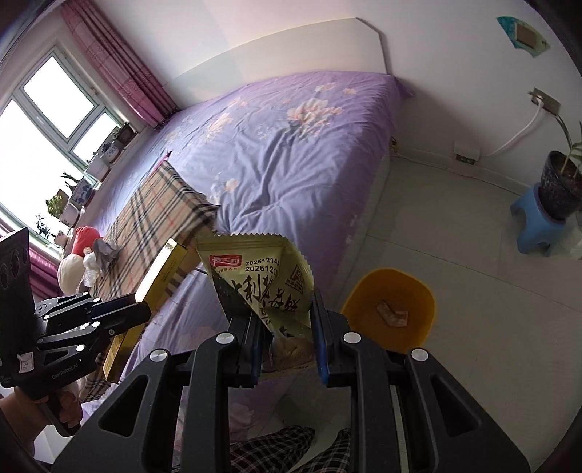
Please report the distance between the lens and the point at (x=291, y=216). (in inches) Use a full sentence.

In camera coordinates, the point at (x=291, y=216) has a depth of 20.4 in.

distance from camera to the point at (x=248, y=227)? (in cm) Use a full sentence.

From the lens, the point at (x=248, y=227) is about 58.3 cm away.

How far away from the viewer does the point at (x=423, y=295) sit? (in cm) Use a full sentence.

Looking through the camera, the point at (x=423, y=295) is about 46.2 cm away.

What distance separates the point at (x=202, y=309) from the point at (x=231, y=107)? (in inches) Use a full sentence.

The actual distance between the point at (x=202, y=309) and the point at (x=231, y=107) is close to 43.4 in.

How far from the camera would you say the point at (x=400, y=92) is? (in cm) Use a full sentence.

The point at (x=400, y=92) has a depth from the camera of 71.9 cm.

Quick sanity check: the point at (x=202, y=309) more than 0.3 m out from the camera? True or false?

True

